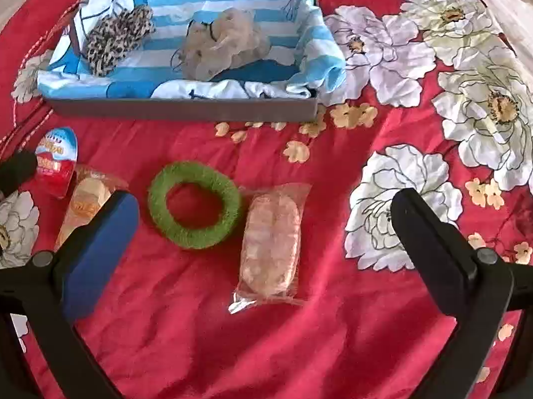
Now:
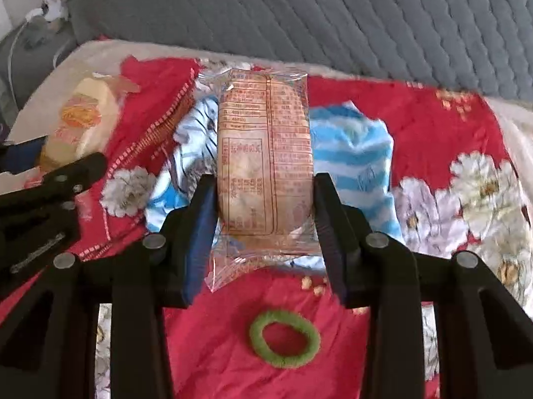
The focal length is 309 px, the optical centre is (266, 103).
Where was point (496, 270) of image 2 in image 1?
[485, 103]
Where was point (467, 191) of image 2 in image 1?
[423, 15]
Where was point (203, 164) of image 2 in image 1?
[105, 22]
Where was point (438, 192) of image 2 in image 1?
[387, 17]
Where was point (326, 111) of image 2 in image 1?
out of view
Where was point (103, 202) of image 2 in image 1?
[14, 93]
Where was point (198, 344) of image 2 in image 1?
hidden
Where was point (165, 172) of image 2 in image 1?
[64, 37]
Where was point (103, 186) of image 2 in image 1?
[15, 79]
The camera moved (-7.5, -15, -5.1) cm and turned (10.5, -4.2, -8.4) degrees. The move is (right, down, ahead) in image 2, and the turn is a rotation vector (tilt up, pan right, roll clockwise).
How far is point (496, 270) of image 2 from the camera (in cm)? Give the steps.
Match in image 1: (485, 103)
Lens distortion: too large to triangulate
Estimated depth ~ 28.8 cm
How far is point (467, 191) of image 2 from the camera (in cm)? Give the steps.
Match in image 1: (423, 15)
Lens distortion: too large to triangulate
Estimated depth ~ 38.4 cm
